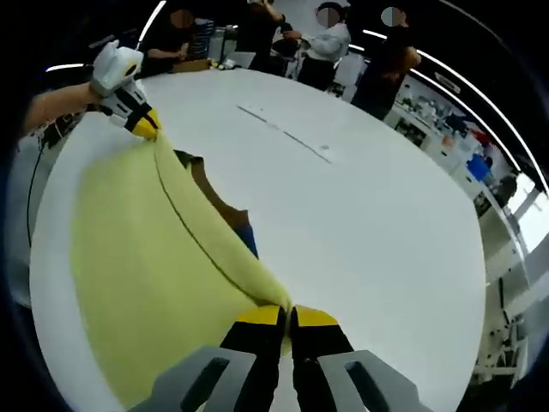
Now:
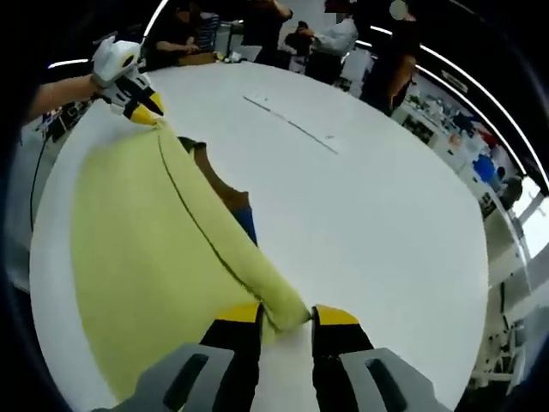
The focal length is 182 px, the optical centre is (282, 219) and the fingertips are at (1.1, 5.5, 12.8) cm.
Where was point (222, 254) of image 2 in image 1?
[224, 268]
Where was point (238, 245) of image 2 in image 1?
[240, 258]
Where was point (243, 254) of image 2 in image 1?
[244, 267]
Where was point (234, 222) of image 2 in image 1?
[236, 238]
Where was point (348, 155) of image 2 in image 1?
[343, 164]
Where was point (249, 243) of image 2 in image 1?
[250, 256]
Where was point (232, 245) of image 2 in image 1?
[234, 259]
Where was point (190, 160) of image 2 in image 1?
[188, 175]
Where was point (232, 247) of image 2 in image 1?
[233, 261]
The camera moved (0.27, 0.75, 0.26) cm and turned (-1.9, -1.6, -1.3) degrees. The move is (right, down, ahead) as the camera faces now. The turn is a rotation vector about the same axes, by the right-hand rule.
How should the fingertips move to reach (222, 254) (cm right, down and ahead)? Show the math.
Same point in image 1: (224, 268)
Lens distortion: small
Corrected for the turn = (224, 268) rotated by (1.9, 1.6, 1.3) degrees = (229, 260)
Disparity in x = 229 - 222 = 7 px, too small to triangulate
Estimated depth ≈ 13.4 cm
Right of the camera ≈ -4.7 cm
Down from the camera ≈ 2.7 cm
Offset = (right, down, depth) - fingertips = (-4.7, 2.7, 13.4) - (1.1, 5.5, 12.8) = (-5.8, -2.8, 0.6) cm
Would closing now pinch that exact spot? no
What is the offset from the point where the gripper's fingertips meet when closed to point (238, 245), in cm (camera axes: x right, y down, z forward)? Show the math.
Same point in image 1: (240, 258)
Lens distortion: small
Corrected for the turn = (240, 258) rotated by (1.9, 1.6, 1.3) degrees = (245, 251)
Disparity in x = 245 - 238 = 7 px, too small to triangulate
Estimated depth ≈ 14.1 cm
Right of the camera = (x - centre x) * depth / focal length = (238 - 282) * 14.1 / 182 = -3.4 cm
Down from the camera = (y - centre y) * depth / focal length = (245 - 219) * 14.1 / 182 = 2.0 cm
Offset = (right, down, depth) - fingertips = (-3.4, 2.0, 14.1) - (1.1, 5.5, 12.8) = (-4.5, -3.5, 1.3) cm
Would closing now pinch that exact spot? no
